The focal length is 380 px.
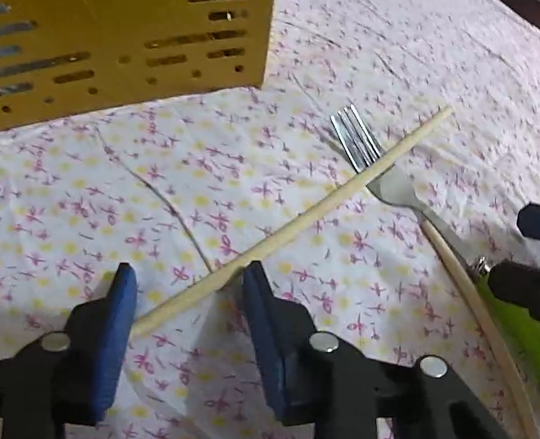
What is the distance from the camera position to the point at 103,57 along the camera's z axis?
0.472 feet

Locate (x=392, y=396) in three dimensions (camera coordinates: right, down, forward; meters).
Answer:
(0.029, 0.040, 0.076)

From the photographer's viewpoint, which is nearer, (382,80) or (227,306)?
(227,306)

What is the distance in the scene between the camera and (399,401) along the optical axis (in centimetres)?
7.6

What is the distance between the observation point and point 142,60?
0.154 m

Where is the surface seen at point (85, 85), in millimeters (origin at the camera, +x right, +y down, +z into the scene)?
(-85, -62, 152)

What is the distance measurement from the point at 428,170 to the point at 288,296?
0.337 ft

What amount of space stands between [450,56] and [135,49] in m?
0.238

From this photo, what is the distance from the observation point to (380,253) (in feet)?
0.491

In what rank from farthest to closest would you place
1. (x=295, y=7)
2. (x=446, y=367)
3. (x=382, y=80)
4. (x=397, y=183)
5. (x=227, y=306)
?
1. (x=295, y=7)
2. (x=382, y=80)
3. (x=397, y=183)
4. (x=227, y=306)
5. (x=446, y=367)

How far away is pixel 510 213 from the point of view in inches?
6.97

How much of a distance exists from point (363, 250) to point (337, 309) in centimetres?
2.8

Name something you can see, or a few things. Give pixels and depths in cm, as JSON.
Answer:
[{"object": "chopstick", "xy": [299, 214], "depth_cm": 15.2}]

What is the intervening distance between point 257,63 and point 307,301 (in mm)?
121

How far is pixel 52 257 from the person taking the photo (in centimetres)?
12.1

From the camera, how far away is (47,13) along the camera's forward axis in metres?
0.115

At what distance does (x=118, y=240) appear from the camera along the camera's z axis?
0.430 feet

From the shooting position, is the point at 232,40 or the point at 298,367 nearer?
the point at 298,367
